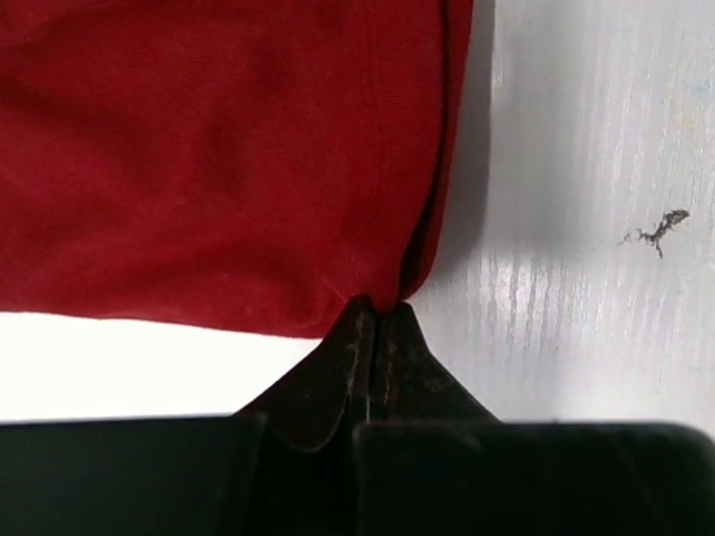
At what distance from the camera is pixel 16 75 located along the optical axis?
0.174 m

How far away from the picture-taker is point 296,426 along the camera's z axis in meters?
0.074

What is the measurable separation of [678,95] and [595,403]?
3.42 inches

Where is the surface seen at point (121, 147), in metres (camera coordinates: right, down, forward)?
(-0.065, -0.033, 0.172)

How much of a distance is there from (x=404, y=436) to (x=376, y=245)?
0.124 meters

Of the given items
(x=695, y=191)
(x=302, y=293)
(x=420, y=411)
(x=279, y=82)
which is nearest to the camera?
(x=420, y=411)

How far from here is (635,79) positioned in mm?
125

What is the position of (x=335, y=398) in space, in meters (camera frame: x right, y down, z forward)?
(-0.003, 0.018, 0.086)

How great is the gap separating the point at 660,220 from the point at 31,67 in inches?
6.70

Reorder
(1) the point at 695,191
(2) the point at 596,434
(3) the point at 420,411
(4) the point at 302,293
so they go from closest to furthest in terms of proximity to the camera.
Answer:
(2) the point at 596,434 → (3) the point at 420,411 → (1) the point at 695,191 → (4) the point at 302,293

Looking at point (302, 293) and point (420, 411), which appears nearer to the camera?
point (420, 411)

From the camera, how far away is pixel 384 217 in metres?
0.156

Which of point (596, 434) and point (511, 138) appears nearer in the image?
point (596, 434)

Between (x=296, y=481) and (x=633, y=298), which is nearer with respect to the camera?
(x=296, y=481)

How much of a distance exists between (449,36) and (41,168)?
4.97 inches

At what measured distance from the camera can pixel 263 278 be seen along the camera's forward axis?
0.586ft

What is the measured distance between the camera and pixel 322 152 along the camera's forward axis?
0.519 ft

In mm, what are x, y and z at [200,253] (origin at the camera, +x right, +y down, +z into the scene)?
(-46, -5, 185)

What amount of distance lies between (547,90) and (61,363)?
21.8 cm

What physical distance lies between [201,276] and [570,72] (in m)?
0.120

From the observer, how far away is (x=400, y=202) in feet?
0.503

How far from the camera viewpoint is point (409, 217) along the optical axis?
0.504 feet

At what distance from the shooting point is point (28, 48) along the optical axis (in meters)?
0.167
